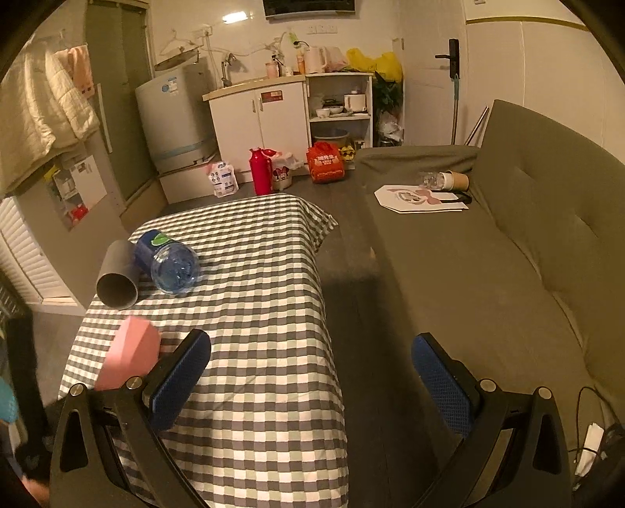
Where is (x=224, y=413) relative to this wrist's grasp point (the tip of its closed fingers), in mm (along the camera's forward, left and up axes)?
(51, 83, -103)

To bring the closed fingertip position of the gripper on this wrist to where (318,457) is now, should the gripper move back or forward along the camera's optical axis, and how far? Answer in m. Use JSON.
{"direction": "forward", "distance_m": 0.019}

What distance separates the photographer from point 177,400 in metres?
0.068

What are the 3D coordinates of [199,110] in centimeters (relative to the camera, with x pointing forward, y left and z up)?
(139.2, 84.9, 113.8)

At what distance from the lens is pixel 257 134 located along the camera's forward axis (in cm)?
157.5

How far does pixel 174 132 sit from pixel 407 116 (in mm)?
1826

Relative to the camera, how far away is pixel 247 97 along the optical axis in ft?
4.527

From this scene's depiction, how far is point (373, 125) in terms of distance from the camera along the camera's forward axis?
173.6 centimetres

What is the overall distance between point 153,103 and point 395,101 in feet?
6.110

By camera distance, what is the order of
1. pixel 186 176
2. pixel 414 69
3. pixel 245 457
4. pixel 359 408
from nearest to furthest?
pixel 245 457 → pixel 359 408 → pixel 414 69 → pixel 186 176

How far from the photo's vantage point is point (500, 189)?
64.6 centimetres

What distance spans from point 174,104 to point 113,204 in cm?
81.3

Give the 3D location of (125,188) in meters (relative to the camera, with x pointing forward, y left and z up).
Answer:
(1.268, 1.324, 0.522)

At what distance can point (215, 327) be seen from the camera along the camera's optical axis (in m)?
0.255

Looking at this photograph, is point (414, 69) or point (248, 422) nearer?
point (248, 422)

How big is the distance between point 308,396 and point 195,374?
0.137 m

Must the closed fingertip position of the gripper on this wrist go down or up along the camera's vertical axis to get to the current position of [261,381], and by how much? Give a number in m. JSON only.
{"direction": "down", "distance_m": 0.076}

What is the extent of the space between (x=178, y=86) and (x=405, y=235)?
1724 mm

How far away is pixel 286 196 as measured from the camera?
470mm

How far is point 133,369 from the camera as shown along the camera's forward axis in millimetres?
172

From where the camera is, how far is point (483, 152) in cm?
71.3

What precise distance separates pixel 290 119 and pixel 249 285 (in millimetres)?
1617

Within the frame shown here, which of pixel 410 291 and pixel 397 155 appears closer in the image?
pixel 410 291

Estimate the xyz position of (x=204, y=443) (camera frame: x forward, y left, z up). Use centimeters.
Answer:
(15.7, 9.8, -16.4)

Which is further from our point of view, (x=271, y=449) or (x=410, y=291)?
(x=410, y=291)

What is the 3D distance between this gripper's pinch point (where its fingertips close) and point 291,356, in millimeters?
112

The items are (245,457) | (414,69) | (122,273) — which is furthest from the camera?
(414,69)
